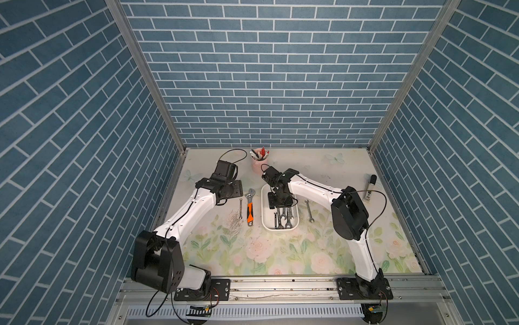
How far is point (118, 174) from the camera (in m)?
0.739
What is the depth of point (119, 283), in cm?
74.8
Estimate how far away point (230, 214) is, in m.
0.950
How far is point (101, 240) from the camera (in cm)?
66.3
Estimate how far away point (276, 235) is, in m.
0.893
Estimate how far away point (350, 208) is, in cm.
59.2
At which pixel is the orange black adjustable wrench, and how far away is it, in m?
(251, 192), 1.017 m
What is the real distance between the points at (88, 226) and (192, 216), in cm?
38.8
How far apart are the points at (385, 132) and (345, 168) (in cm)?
30.7
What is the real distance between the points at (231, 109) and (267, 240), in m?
0.681
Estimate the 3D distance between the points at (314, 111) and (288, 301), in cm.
87.5
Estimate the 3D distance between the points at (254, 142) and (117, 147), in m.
0.693
